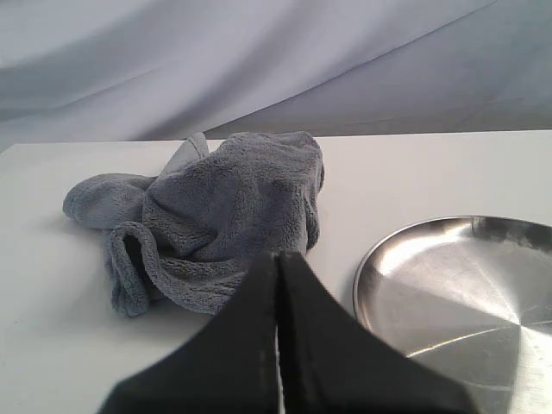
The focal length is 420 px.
Query: how far between the spot at pixel (273, 122) and the towel at (220, 216)
A rough figure will do. Tell me briefly.
Result: Best guess: 811 mm.
Query: how far between the spot at pixel (424, 110) and the spot at pixel (78, 322)
A rough figure will do. Tell me briefly.
Result: Best guess: 1000 mm.
Query: how far between the spot at pixel (147, 28) and the spot at pixel (163, 114)
A rough figure will do. Tell me briefly.
Result: Best guess: 215 mm.
Query: how far between the spot at pixel (523, 300) and the spot at pixel (210, 30)
A rough figure will do. Tell me briefly.
Result: Best guess: 895 mm.
